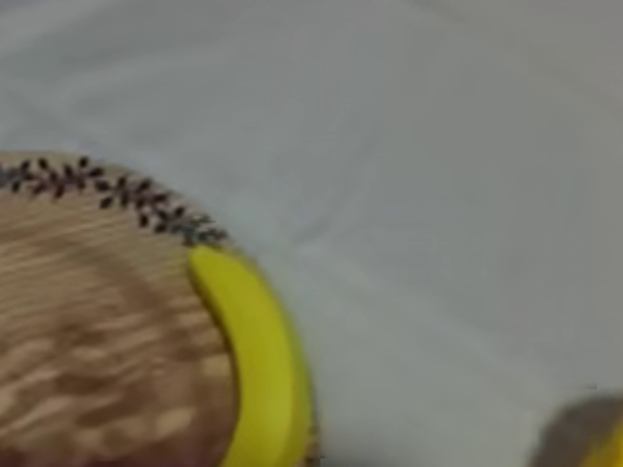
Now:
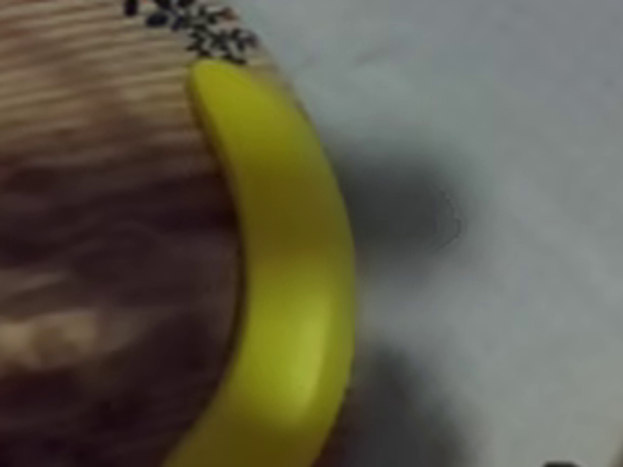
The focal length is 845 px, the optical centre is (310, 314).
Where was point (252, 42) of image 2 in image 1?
[224, 235]
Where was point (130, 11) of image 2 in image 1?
[143, 224]
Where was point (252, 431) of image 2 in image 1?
[253, 465]
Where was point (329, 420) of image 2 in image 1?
[302, 455]
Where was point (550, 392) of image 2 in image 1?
[459, 437]
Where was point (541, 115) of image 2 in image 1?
[425, 256]
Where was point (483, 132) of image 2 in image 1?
[386, 274]
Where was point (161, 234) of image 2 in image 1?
[181, 364]
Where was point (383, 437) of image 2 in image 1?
out of view
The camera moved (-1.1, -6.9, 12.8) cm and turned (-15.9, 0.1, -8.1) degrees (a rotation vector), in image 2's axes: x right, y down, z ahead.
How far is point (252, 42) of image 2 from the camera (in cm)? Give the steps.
Same point in image 1: (224, 235)
Lens distortion: too large to triangulate
Estimated depth: about 26.3 cm
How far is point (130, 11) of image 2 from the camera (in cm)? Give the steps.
Same point in image 1: (143, 224)
Lens distortion: too large to triangulate
Estimated depth: about 25.8 cm
